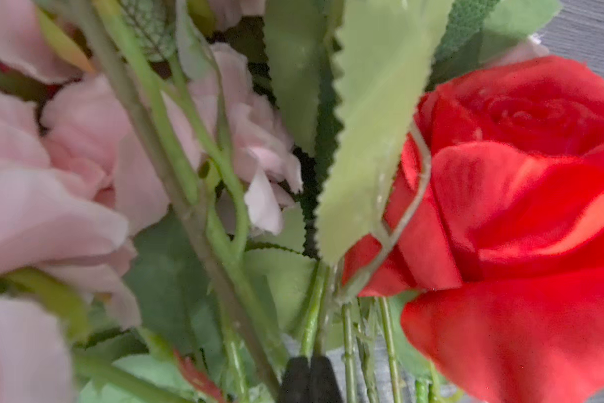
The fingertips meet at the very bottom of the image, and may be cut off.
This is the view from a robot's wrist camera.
Query: Check whether the red rose at [540, 224] sits less than 6.6 inches away from the jaw tips. (Y/N)
Result: Y.
